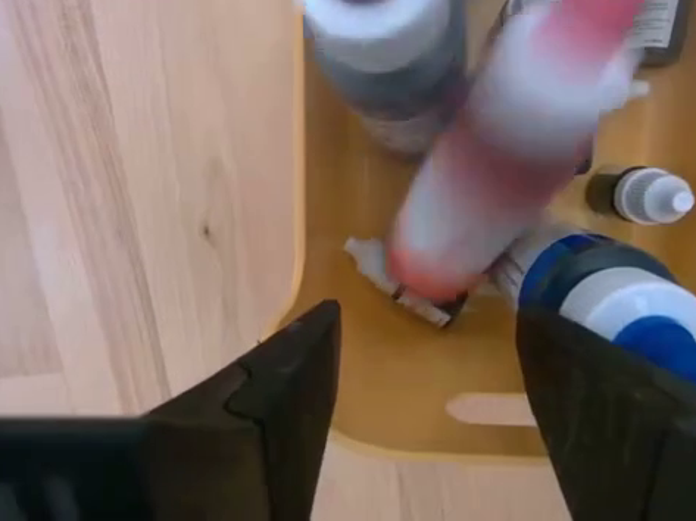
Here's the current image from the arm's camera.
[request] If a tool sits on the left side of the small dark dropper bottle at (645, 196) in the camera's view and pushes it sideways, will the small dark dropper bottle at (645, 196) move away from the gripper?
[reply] yes
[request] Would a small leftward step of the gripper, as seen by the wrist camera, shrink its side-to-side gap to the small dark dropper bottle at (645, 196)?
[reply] no
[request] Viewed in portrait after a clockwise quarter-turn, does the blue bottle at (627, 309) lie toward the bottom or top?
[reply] bottom
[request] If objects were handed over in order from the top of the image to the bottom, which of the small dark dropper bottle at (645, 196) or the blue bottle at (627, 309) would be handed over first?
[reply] the small dark dropper bottle
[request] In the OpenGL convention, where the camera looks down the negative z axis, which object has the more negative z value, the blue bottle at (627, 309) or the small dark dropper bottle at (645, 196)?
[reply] the small dark dropper bottle
